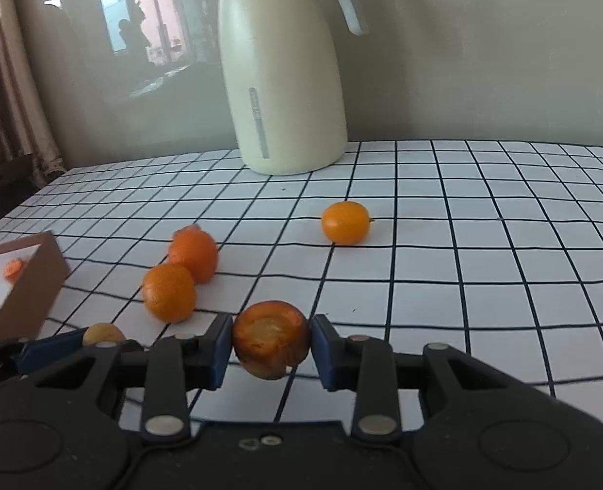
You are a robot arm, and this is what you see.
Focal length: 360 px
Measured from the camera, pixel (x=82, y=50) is 50.2 cm away.
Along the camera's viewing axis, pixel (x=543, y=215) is 26.7 cm out.
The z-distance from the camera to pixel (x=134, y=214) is 38.3 cm.
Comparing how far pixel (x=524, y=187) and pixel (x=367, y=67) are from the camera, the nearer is pixel (x=524, y=187).
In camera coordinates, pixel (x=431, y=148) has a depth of 41.6 cm.
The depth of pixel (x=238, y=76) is 35.1 cm.
